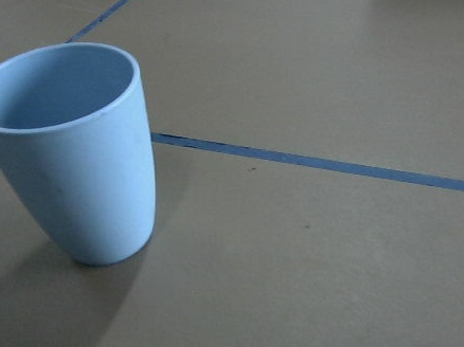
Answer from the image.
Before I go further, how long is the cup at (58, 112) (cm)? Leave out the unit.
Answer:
12.2
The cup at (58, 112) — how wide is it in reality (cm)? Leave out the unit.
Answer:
7.4
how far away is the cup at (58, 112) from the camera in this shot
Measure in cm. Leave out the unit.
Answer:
27.9
